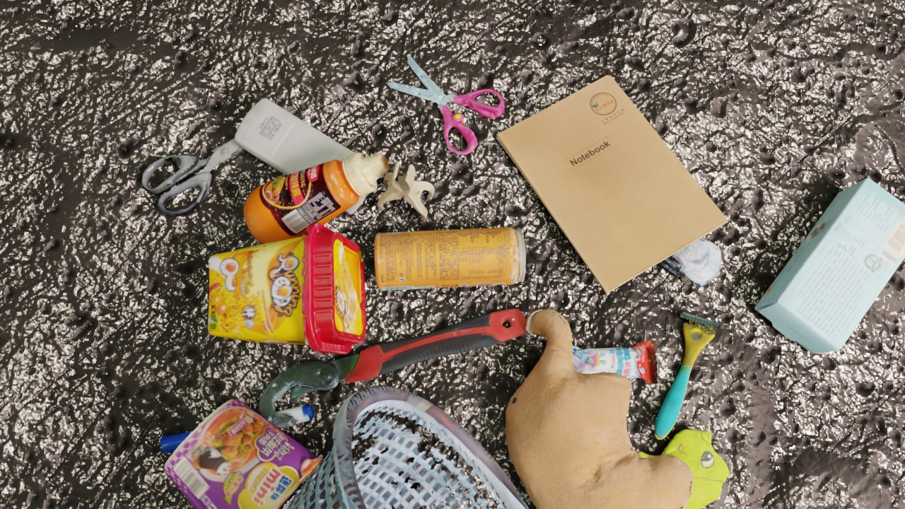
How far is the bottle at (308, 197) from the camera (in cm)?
63.2
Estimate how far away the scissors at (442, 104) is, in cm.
70.5
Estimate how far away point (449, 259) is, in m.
0.616
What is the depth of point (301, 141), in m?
0.668
